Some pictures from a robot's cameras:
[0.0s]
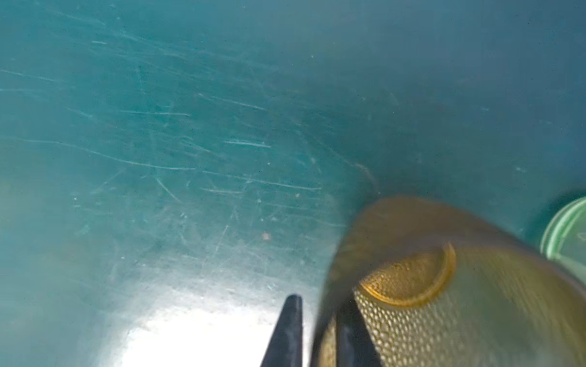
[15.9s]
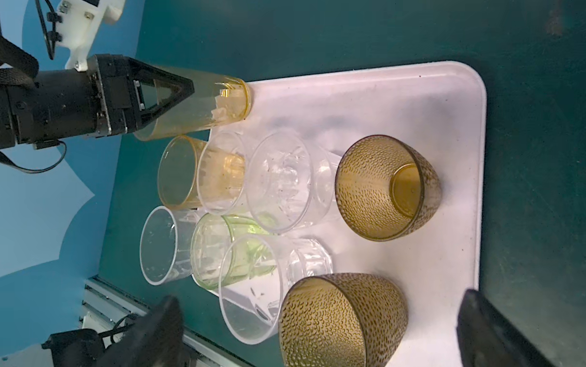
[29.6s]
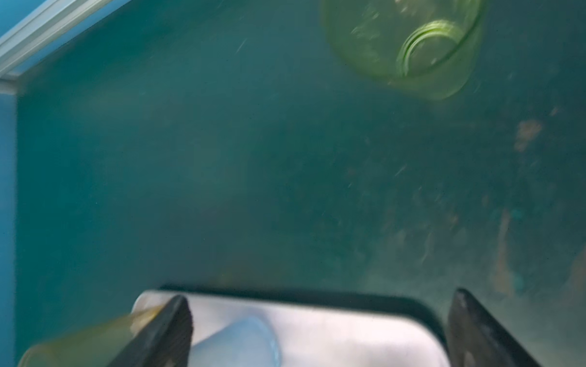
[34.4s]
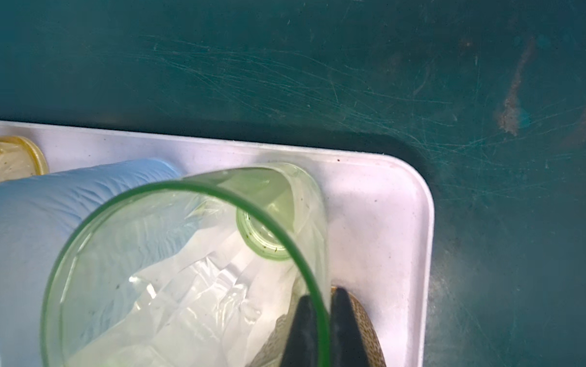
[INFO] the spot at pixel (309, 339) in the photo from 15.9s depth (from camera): 26.7 cm
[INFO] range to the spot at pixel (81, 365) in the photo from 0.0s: 18.2 cm
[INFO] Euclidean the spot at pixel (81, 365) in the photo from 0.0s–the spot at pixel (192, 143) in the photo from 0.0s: 11.5 cm
